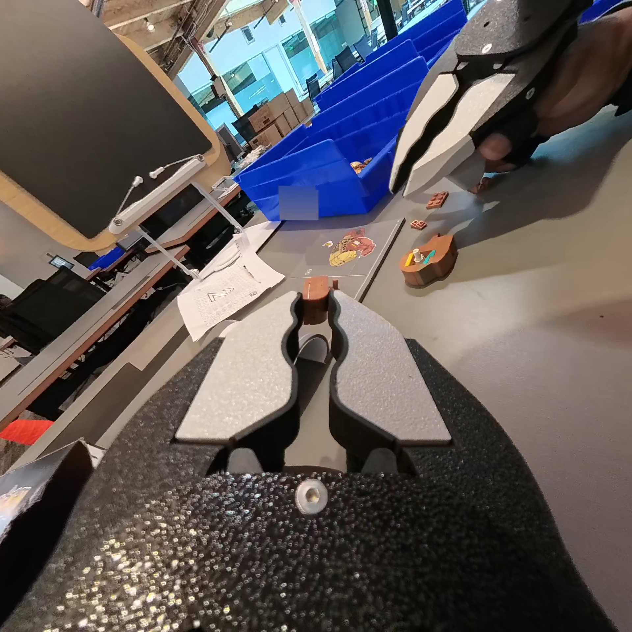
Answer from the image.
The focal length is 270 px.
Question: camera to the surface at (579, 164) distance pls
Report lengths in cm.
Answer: Around 22.2 cm.

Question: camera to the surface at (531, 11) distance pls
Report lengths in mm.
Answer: Around 170 mm.

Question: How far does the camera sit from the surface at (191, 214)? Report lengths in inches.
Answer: Around 82.5 in.

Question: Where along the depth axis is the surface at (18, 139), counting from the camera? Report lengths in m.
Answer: Around 0.383 m.

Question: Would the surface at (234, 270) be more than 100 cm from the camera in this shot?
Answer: No.

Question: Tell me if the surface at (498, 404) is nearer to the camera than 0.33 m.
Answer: Yes.

